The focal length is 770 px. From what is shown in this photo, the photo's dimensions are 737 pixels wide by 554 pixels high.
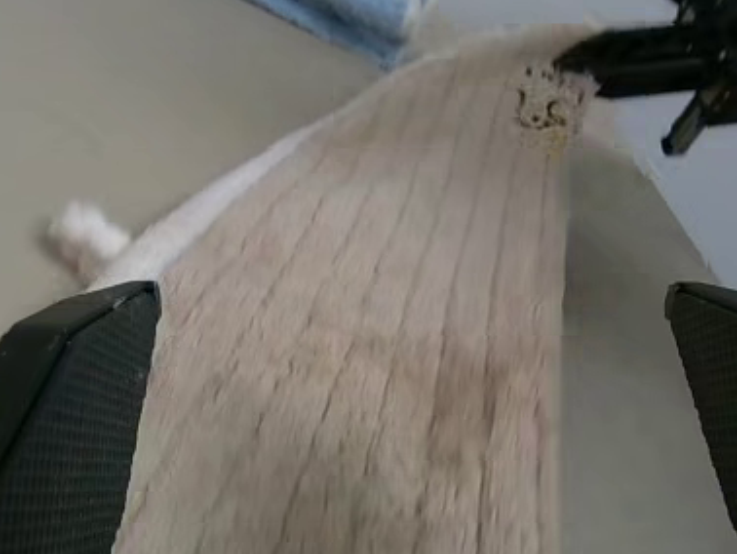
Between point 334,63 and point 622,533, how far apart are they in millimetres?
319

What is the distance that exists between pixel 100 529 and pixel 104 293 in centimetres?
2.9

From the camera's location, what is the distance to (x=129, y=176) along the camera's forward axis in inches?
9.65

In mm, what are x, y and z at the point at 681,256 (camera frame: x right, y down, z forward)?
(177, -12, 439)

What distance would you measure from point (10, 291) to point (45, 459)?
13.3cm

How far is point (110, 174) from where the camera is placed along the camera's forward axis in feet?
0.793

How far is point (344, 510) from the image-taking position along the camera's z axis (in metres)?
0.165

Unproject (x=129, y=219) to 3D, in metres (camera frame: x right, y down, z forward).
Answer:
(-0.071, -0.017, 0.226)

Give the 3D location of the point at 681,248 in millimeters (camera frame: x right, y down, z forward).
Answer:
(181, -17, 450)

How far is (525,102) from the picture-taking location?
321mm

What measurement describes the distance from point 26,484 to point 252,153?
0.236m

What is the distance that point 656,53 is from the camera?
0.330m

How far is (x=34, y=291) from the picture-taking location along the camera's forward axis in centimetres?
18.8

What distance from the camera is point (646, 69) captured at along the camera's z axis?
13.03 inches

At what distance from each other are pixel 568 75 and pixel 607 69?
1.8cm

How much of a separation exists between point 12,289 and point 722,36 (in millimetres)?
291

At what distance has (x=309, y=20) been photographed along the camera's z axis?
1.573ft

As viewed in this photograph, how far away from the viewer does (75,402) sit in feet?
0.241
